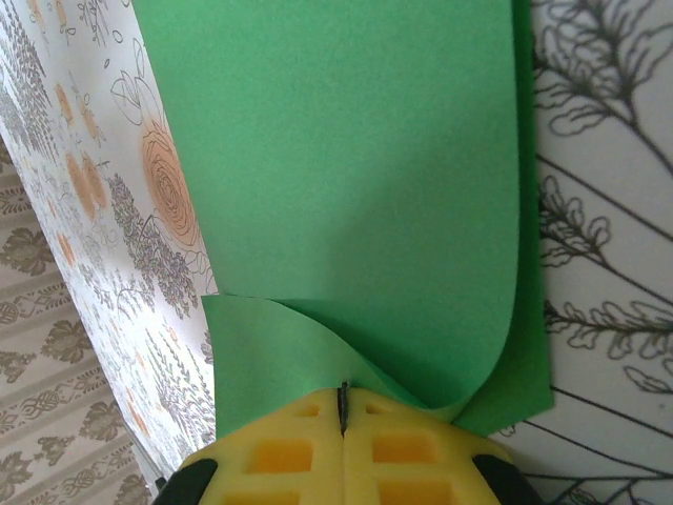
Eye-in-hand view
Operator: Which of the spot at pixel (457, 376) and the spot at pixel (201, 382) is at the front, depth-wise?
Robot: the spot at pixel (457, 376)
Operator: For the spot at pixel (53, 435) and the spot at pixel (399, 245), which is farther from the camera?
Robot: the spot at pixel (53, 435)
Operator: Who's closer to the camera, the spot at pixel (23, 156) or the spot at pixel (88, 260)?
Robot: the spot at pixel (88, 260)
